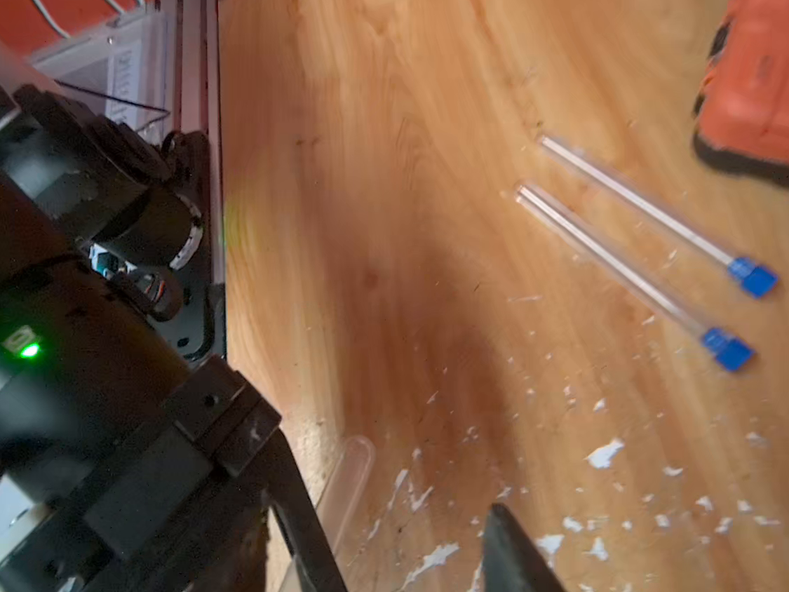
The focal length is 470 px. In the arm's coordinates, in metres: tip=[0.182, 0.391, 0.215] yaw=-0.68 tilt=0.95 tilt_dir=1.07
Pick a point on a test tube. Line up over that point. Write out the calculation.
Test tube: at (561, 219)
Spot straight below the gripper: (463, 521)
Error right in the image ≈ 0.078 m
Error up in the image ≈ 0.170 m
Image right, in the arm's axes = (cos(yaw), sin(yaw)) = (cos(-0.68), sin(-0.68)) = (0.778, -0.629)
Image up, in the arm's axes = (-sin(yaw), cos(yaw)) = (0.629, 0.778)
Move = error right * image right + error up * image up = 0.078 * (0.778, -0.629) + 0.170 * (0.629, 0.778) = (0.168, 0.083) m
New position = tip + move = (0.182, 0.391) + (0.168, 0.083) = (0.350, 0.474) m
Length of the move = sqrt(0.168^2 + 0.083^2) = 0.187 m
Already lined up (within 0.02 m)? 0.187 >= 0.02, so no
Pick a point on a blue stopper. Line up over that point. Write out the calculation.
Blue stopper: at (724, 346)
Spot straight below the gripper: (463, 521)
Error right in the image ≈ 0.147 m
Error up in the image ≈ 0.080 m
Image right, in the arm's axes = (cos(yaw), sin(yaw)) = (cos(-0.68), sin(-0.68)) = (0.778, -0.629)
Image up, in the arm's axes = (-sin(yaw), cos(yaw)) = (0.629, 0.778)
Move = error right * image right + error up * image up = 0.147 * (0.778, -0.629) + 0.080 * (0.629, 0.778) = (0.165, -0.030) m
New position = tip + move = (0.182, 0.391) + (0.165, -0.030) = (0.347, 0.361) m
Length of the move = sqrt(0.165^2 + (-0.030)^2) = 0.168 m
Already lined up (within 0.02 m)? 0.168 >= 0.02, so no
